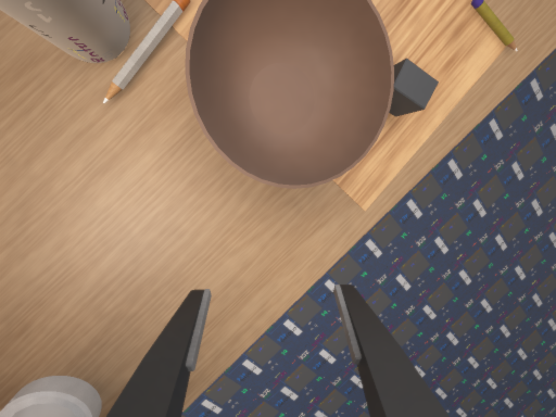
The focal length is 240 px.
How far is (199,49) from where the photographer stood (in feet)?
0.602

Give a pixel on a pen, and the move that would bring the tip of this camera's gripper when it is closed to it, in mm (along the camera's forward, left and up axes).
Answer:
(494, 23), offset (162, -252, 251)

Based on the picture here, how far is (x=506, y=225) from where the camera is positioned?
1.504 m

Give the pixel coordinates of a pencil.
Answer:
(146, 47)

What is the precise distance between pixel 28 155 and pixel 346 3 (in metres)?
0.314

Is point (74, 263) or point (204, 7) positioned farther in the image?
point (74, 263)

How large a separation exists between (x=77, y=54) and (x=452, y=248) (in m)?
1.808

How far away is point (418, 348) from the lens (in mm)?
1572

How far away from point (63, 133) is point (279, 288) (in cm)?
27.6

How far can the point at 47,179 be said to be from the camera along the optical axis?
22.5 centimetres

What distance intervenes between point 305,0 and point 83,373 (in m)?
0.448

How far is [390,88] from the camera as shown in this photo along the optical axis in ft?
0.675

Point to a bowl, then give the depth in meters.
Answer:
(290, 85), 0.245 meters

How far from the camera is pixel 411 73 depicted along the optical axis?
22.5 centimetres

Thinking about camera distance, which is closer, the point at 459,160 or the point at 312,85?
the point at 312,85

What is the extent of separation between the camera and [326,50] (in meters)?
0.232

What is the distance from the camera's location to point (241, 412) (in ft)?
4.578

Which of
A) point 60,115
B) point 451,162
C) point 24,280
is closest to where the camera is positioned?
point 60,115

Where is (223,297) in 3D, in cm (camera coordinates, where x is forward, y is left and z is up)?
(28.5, 6.6, -10.7)

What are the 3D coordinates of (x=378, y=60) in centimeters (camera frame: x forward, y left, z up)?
(21.0, -9.0, 13.2)

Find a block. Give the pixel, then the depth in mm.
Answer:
[411, 88], 228 mm
